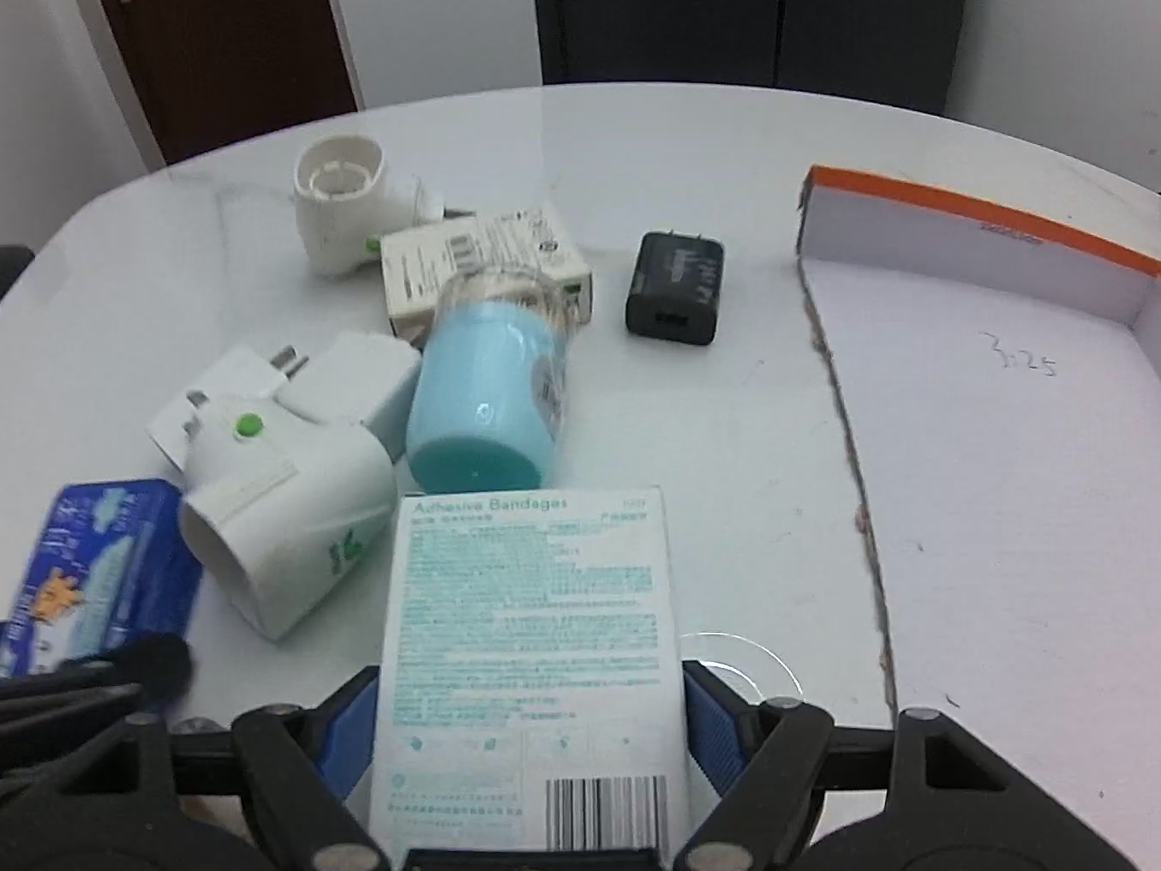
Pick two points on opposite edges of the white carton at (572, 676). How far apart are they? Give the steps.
Real size: about 6.0 cm
Endpoints: (380, 679), (680, 675)
Size in pixels = sqrt((680 - 380)^2 + (679 - 675)^2) = 300 px
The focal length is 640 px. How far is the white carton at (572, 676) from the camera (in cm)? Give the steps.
Depth = focal length * real size / size in pixels = 640 * 6.0 / 300 = 12.8 cm
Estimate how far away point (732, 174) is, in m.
0.304
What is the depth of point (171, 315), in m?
0.281
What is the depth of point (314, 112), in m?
1.708
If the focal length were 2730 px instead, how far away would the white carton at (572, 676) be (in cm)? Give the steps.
Depth = focal length * real size / size in pixels = 2730 * 6.0 / 300 = 54.6 cm
